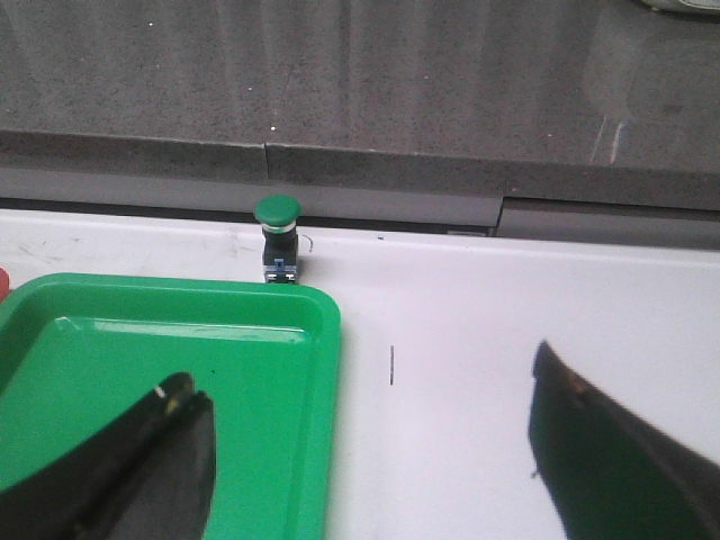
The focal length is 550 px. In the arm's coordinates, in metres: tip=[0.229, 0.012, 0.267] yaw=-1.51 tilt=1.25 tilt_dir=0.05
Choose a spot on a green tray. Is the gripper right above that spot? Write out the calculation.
Green tray: at (88, 342)
Spot straight below the gripper: below the picture
Gap right in the picture ≈ -0.216 m
Gap up in the picture ≈ 0.229 m
Picture right, in the arm's axes = (cos(yaw), sin(yaw)) = (cos(-1.51), sin(-1.51)) = (0.061, -0.998)
Picture up, in the arm's axes = (-sin(yaw), cos(yaw)) = (0.998, 0.061)
Move = gap right · picture right + gap up · picture up = -0.216 · (0.061, -0.998) + 0.229 · (0.998, 0.061) = (0.215, 0.230) m
Target = tip + move = (0.229, 0.012) + (0.215, 0.230) = (0.444, 0.242) m
Length of the move = √(0.215² + 0.230²) = 0.315 m
Lined up (within 0.02 m)? 0.315 ≥ 0.02, so no
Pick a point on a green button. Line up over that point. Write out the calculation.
Green button: at (276, 210)
Spot straight below the gripper: below the picture
Gap right in the picture ≈ -0.069 m
Gap up in the picture ≈ 0.307 m
Picture right, in the arm's axes = (cos(yaw), sin(yaw)) = (cos(-1.51), sin(-1.51)) = (0.061, -0.998)
Picture up, in the arm's axes = (-sin(yaw), cos(yaw)) = (0.998, 0.061)
Move = gap right · picture right + gap up · picture up = -0.069 · (0.061, -0.998) + 0.307 · (0.998, 0.061) = (0.302, 0.088) m
Target = tip + move = (0.229, 0.012) + (0.302, 0.088) = (0.531, 0.100) m
Length of the move = √(0.302² + 0.088²) = 0.315 m
Already lined up (within 0.02 m)? 0.315 ≥ 0.02, so no
